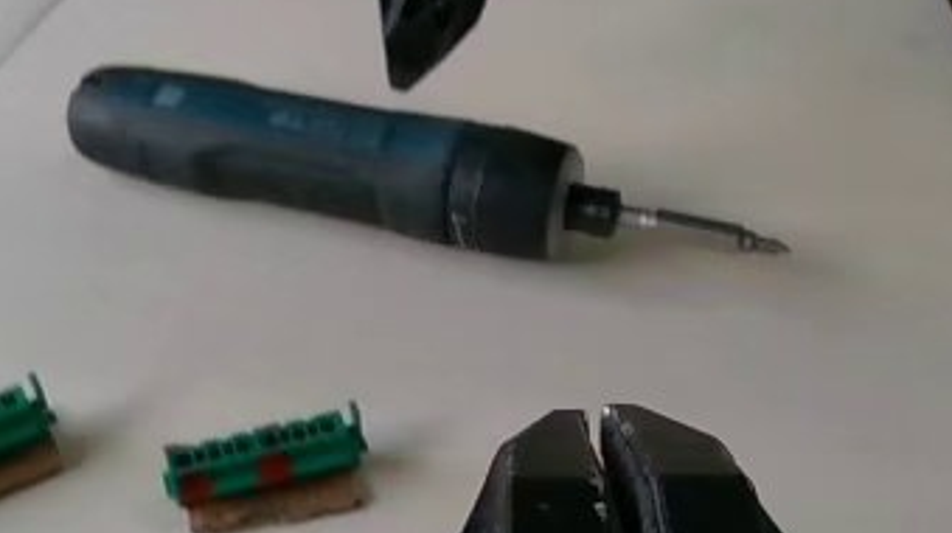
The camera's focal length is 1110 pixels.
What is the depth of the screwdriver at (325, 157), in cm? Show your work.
Physical size: about 23.5 cm
Edge pixels: (67, 109), (782, 243)
Size in pixels = sqrt((782 - 67)^2 + (243 - 109)^2) = 727 px
Distance = focal length * physical size / size in pixels = 1110 * 23.5 / 727 = 35.9 cm
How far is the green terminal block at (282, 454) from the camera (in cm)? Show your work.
Physical size: about 4.8 cm
Edge pixels: (163, 482), (363, 436)
Size in pixels = sqrt((363 - 163)^2 + (482 - 436)^2) = 205 px
Distance = focal length * physical size / size in pixels = 1110 * 4.8 / 205 = 26.0 cm
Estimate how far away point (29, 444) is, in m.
0.276
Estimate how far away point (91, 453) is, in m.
0.282
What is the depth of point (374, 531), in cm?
26.7
